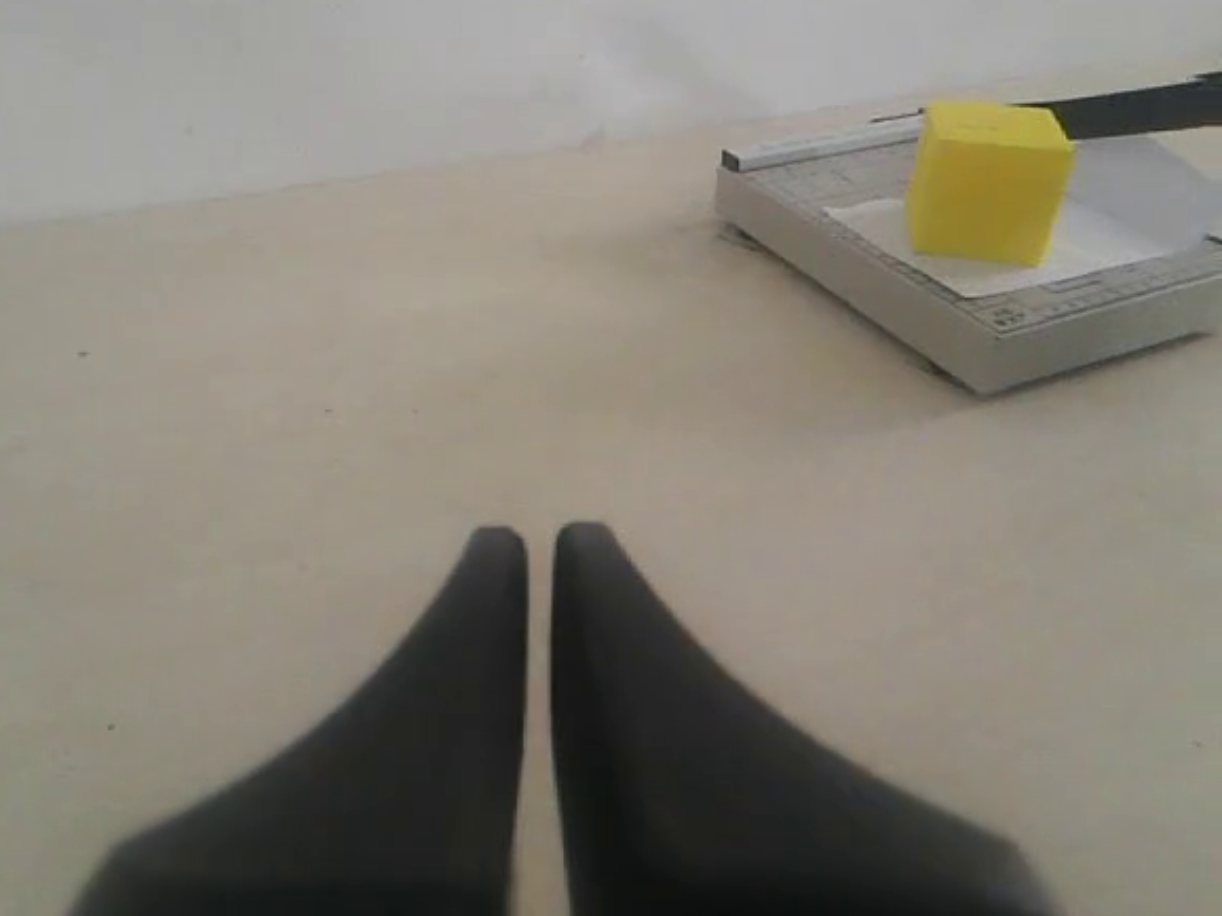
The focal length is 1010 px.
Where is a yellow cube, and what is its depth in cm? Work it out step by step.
Position in the image: (995, 161)
Edges: (980, 258), (999, 105)
Span in the image = √((999 - 980)² + (258 - 105)²) = 154 px
Actual span ≈ 8.1 cm
Depth = focal length × actual span / span in the image = 1010 × 8.1 / 154 = 53.1 cm
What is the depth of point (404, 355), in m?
0.498
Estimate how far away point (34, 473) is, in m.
0.418
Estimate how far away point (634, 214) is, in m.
0.640
